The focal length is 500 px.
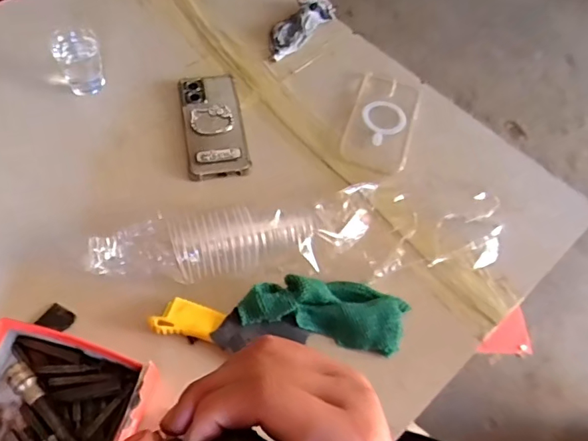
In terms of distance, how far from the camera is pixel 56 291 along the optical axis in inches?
20.19

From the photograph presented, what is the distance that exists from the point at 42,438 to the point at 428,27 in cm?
135.3

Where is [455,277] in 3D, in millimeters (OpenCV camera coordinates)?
(178, 63, 566)

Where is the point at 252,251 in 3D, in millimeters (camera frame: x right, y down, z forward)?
(-43, 31, 510)

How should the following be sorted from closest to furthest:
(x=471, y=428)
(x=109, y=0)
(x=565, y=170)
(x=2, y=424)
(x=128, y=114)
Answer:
(x=2, y=424) < (x=128, y=114) < (x=109, y=0) < (x=471, y=428) < (x=565, y=170)

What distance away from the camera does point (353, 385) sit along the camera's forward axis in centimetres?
23.3

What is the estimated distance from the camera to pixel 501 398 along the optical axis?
0.923 metres

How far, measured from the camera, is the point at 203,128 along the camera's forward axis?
0.620 metres

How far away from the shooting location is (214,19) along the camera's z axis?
73.9 centimetres

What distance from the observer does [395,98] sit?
69.7 cm

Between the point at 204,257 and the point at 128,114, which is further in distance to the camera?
the point at 128,114

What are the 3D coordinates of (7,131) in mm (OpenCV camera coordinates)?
(-361, -113, 618)

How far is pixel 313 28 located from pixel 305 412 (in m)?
0.661

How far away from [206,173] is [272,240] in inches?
5.63

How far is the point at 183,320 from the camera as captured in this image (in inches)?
19.30

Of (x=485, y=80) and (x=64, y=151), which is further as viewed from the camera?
(x=485, y=80)

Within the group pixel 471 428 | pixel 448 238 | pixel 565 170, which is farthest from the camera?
pixel 565 170

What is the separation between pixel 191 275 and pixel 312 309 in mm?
127

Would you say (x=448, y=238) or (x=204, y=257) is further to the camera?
(x=448, y=238)

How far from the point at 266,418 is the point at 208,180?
1.393ft

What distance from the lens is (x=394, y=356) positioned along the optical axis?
51.0 centimetres

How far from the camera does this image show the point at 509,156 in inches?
25.77

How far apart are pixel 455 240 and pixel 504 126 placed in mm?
901
